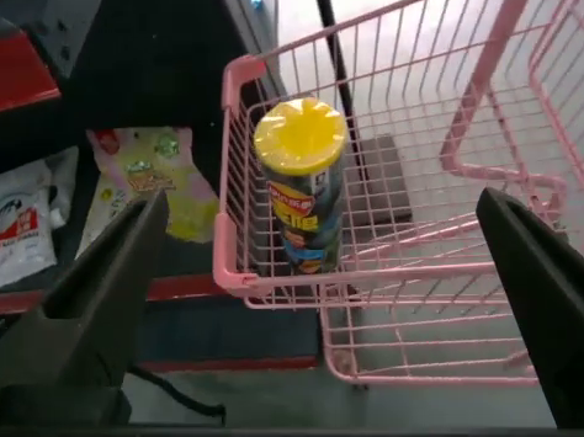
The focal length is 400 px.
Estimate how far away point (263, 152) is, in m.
0.30
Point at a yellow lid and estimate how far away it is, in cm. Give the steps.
Location: (300, 131)
Endpoints: (254, 142), (345, 132)
Size in pixels = √((345 - 254)² + (142 - 132)²) = 92 px
Physical size ≈ 6.7 cm
Distance from the camera = focal length × physical size / size in pixels = 400 × 6.7 / 92 = 29.1 cm
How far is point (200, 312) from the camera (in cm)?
103.5
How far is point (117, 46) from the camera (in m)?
0.62
